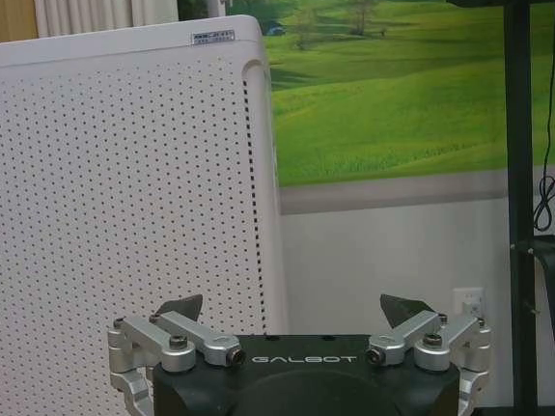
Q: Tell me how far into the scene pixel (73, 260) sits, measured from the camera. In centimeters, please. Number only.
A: 65
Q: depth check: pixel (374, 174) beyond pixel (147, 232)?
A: Yes.
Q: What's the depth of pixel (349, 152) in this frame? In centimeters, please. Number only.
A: 111
